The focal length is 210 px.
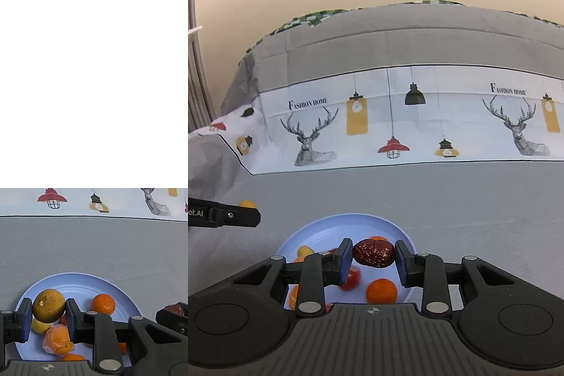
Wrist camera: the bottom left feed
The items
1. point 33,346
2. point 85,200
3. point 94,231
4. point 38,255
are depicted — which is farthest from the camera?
point 85,200

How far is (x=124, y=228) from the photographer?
0.55 metres

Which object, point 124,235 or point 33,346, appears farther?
point 124,235

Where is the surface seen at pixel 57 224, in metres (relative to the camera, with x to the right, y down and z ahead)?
(-0.081, -0.132, 0.462)

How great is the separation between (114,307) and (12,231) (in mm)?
255

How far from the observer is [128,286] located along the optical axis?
0.41 meters

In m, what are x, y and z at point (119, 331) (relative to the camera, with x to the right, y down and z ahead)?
(0.014, 0.025, 0.105)

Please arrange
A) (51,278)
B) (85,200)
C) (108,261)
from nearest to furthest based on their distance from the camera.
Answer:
1. (51,278)
2. (108,261)
3. (85,200)

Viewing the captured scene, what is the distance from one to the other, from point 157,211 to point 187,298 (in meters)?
0.37

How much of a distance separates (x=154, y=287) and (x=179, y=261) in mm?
156

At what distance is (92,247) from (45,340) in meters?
0.25

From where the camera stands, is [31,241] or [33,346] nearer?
[33,346]

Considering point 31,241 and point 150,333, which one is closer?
point 150,333

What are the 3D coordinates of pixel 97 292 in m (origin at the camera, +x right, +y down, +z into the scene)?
(0.007, 0.019, 0.353)

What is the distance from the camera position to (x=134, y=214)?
61.7 centimetres

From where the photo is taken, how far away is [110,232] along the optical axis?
1.669 ft

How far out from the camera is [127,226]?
0.56 m

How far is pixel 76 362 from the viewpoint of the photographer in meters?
0.07

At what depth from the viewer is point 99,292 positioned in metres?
0.35

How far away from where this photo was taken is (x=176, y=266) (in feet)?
1.67

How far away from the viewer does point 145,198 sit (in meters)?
0.68

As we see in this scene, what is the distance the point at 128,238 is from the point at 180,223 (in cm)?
31.9

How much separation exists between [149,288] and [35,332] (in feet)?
0.82
